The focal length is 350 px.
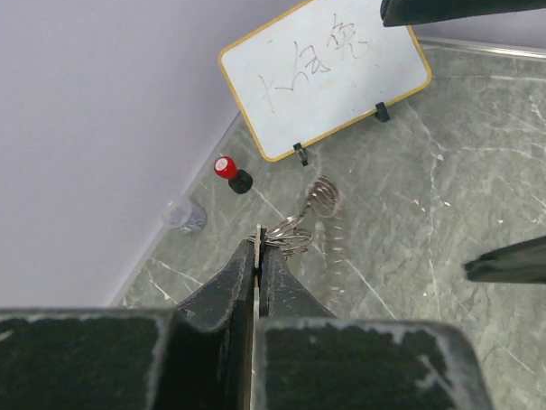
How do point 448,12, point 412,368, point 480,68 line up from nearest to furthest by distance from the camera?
point 412,368 → point 448,12 → point 480,68

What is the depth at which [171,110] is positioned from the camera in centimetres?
63.3

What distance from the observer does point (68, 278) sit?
1.980ft

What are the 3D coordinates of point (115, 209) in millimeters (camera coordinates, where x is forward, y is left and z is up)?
(624, 278, -9)

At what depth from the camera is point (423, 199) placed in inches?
19.65

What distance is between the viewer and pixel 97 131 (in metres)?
0.550

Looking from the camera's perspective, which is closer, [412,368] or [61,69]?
[412,368]

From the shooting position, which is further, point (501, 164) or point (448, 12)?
point (501, 164)

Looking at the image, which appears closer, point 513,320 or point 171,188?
point 513,320

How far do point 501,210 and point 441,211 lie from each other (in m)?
0.071

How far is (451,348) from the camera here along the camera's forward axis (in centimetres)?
3.3

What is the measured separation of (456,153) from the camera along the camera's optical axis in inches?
19.90

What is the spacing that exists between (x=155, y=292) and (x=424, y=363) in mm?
659

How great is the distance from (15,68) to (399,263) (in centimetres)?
55.6

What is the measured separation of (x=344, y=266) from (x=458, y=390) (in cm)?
49.0

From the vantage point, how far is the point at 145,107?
59.6 centimetres

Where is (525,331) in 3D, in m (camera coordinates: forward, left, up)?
(0.387, -0.283, -0.142)

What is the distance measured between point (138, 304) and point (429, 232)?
1.652 ft

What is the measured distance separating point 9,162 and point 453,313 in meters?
0.610

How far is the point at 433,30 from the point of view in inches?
24.47

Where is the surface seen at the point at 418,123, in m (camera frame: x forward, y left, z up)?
(0.551, -0.229, 0.129)

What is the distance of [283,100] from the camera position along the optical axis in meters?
0.593

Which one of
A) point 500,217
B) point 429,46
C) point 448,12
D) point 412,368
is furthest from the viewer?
point 429,46
